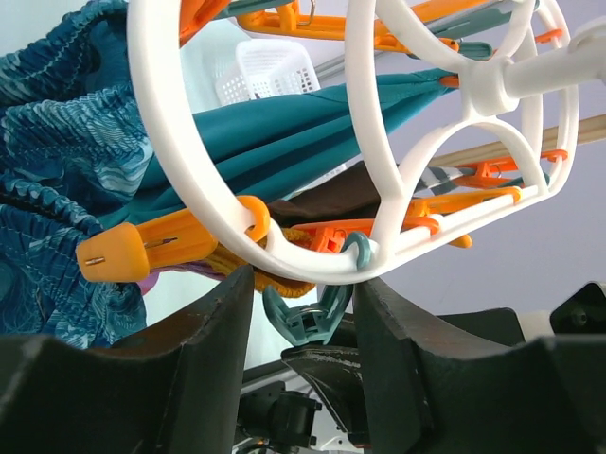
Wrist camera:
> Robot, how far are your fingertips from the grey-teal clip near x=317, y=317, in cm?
2.1
